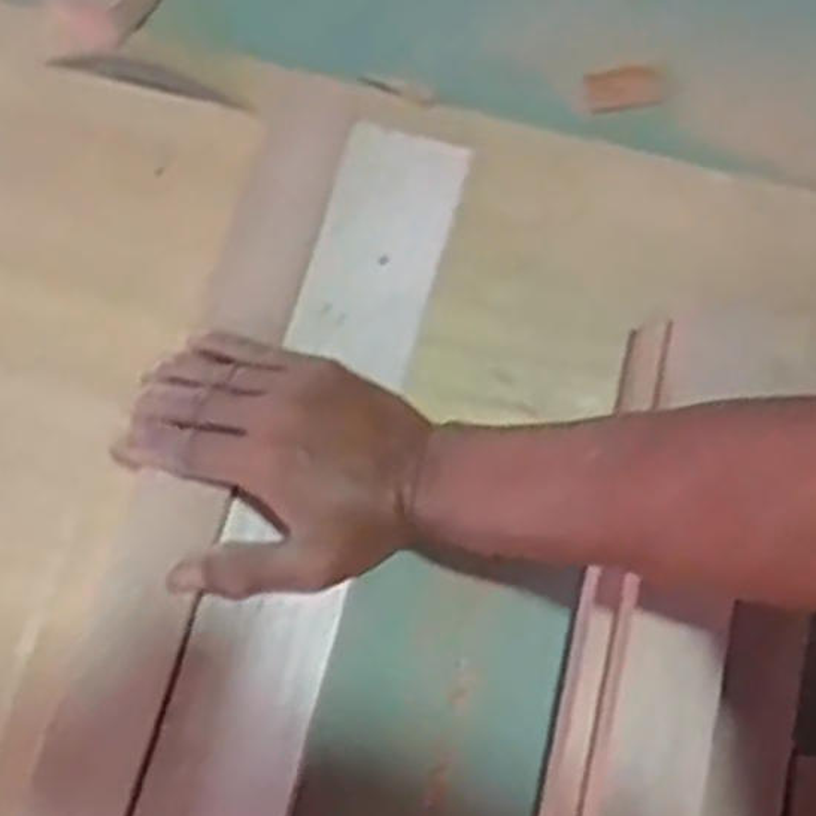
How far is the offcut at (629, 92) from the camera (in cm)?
67.9
